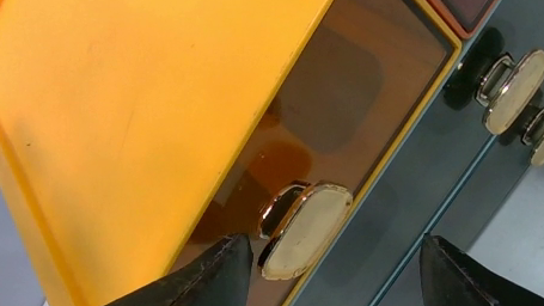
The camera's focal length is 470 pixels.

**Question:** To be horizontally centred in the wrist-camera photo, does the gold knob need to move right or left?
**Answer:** left

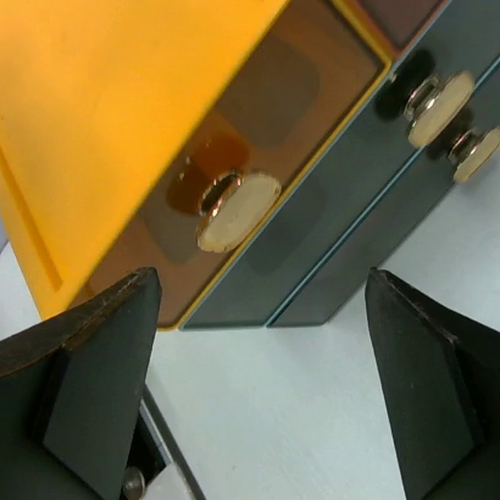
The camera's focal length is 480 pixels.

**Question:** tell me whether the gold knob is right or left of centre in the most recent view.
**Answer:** right

